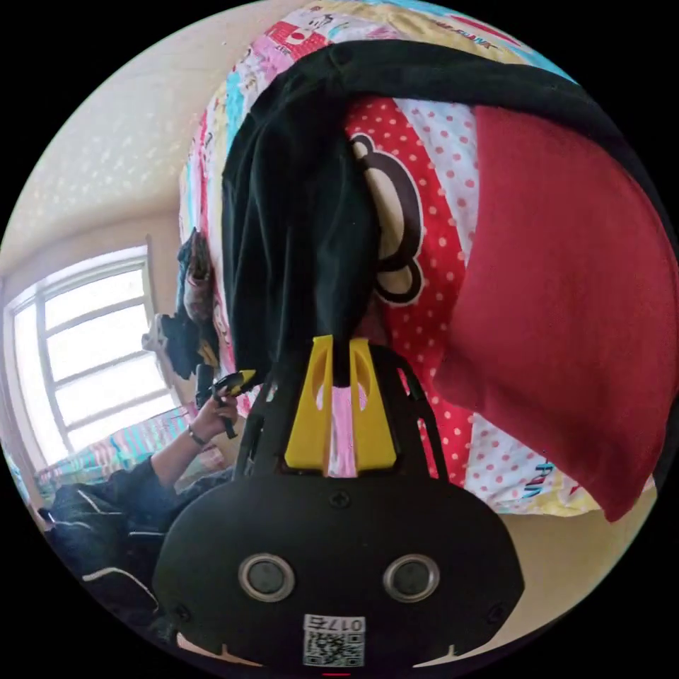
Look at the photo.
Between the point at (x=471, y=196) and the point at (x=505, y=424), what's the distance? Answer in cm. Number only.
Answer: 18.8
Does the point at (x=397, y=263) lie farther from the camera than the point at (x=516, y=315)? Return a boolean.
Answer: True
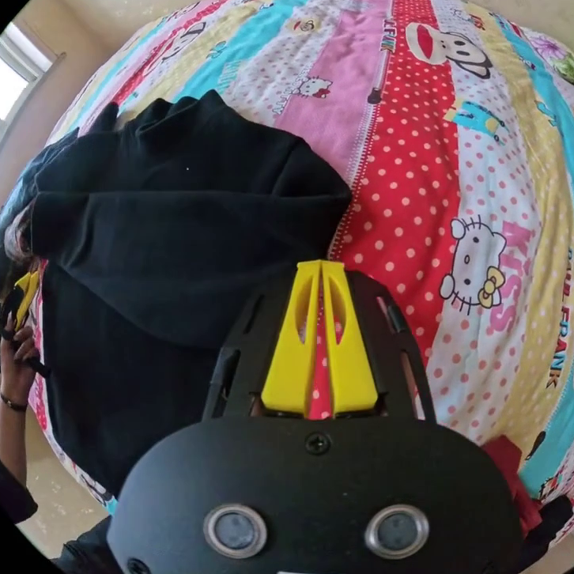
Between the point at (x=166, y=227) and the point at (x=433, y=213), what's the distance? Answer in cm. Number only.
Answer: 26.5
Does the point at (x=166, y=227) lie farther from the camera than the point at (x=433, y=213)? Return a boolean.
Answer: True
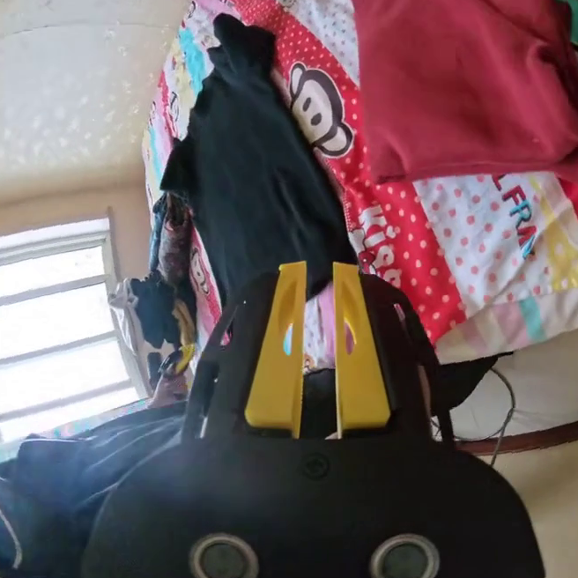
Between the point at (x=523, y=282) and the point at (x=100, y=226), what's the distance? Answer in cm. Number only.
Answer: 248.6
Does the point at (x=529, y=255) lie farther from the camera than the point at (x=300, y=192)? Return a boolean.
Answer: False
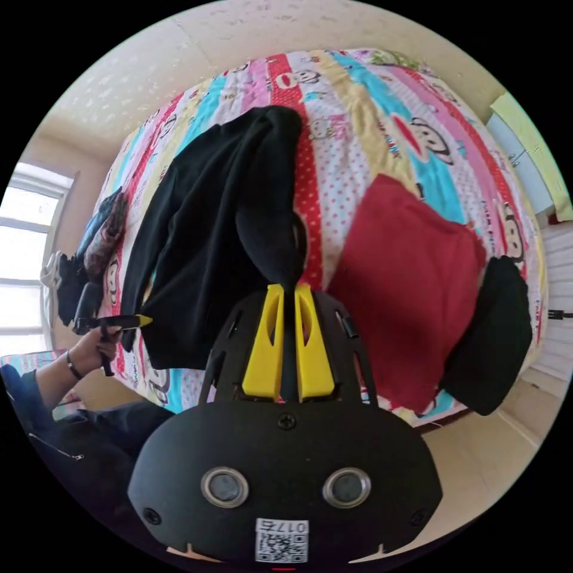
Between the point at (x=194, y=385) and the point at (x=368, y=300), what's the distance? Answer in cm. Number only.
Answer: 40.7
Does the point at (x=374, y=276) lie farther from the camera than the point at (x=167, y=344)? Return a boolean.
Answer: False
